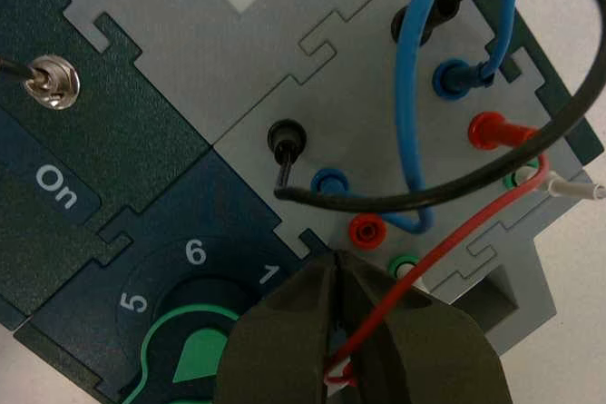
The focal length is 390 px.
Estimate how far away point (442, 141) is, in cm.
13.9
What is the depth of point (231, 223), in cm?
14.3
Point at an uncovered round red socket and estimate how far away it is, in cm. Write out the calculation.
Position in the image: (367, 231)
Edges: (348, 232), (386, 232)
Size in the image = 386 - 348 = 38 px
True size ≈ 1.4 cm
Distance from the camera = focal length · true size / size in the image = 390 · 1.4 / 38 = 14.4 cm
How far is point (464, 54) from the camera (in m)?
0.132
